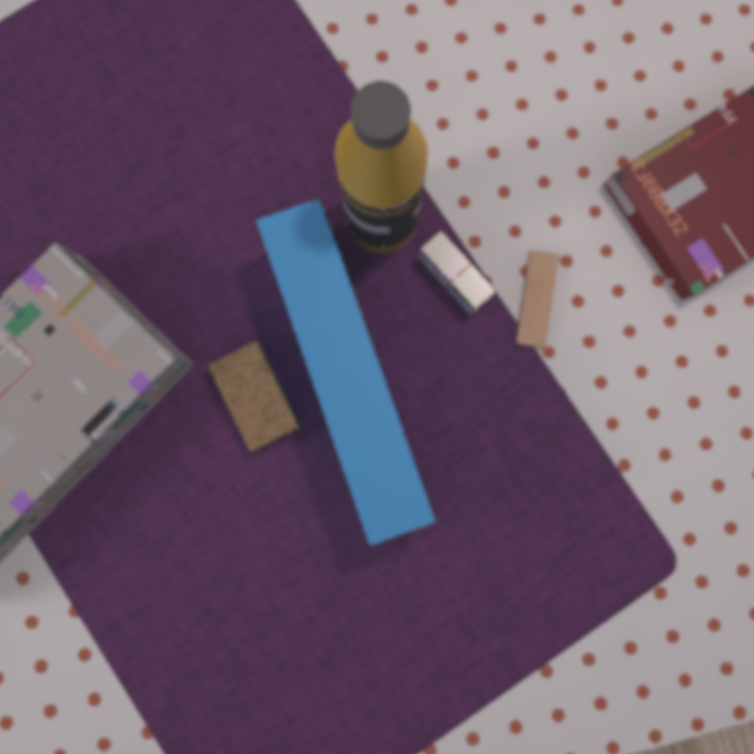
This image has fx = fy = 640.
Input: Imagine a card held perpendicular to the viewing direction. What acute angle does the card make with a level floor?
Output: 4 degrees.
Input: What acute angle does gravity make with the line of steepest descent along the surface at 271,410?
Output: 90 degrees.
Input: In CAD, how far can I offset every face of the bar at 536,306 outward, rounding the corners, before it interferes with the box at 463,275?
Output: 2.4 centimeters.
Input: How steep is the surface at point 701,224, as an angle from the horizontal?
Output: 0 degrees.
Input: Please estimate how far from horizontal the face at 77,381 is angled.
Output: 0 degrees.
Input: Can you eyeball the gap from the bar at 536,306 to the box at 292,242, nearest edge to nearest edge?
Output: 10.3 centimeters.
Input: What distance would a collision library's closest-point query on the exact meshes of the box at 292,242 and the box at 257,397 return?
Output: 2.4 centimeters.
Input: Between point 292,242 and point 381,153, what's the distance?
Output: 10.4 centimeters.
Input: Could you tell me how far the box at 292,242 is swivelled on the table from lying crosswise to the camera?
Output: 70 degrees.
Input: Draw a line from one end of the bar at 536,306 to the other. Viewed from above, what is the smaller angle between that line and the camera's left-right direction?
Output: 80 degrees.
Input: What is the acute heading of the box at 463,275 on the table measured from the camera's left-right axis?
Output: 48 degrees.
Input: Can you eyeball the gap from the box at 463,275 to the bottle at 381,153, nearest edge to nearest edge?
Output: 1.4 centimeters.
